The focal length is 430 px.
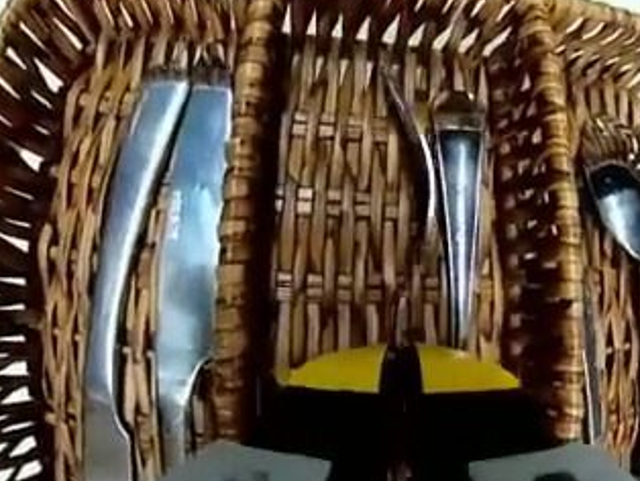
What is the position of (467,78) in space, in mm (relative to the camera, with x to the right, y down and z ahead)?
(53, -58, 140)

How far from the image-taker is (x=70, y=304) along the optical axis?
0.434 ft

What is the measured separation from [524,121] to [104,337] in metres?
0.151

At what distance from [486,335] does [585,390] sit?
4.7cm

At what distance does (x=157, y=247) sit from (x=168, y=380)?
0.043 metres

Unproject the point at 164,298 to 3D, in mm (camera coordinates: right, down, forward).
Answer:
(-51, 20, 133)

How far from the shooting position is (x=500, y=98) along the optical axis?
133 millimetres

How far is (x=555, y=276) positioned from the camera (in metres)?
0.101

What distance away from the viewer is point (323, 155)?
0.141m

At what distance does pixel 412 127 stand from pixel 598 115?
8.1 centimetres

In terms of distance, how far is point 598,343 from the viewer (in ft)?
0.433

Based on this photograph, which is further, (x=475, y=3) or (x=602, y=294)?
(x=602, y=294)

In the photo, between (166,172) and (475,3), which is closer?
(475,3)

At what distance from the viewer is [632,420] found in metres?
0.130

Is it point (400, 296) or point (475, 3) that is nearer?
point (475, 3)

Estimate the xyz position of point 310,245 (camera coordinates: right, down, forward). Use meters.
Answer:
(-0.003, 0.002, 0.137)

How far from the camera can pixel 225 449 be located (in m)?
0.073

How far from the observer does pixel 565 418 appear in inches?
3.64

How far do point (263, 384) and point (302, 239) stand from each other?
0.048m

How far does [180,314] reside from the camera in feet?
0.430

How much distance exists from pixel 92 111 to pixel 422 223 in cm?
12.6
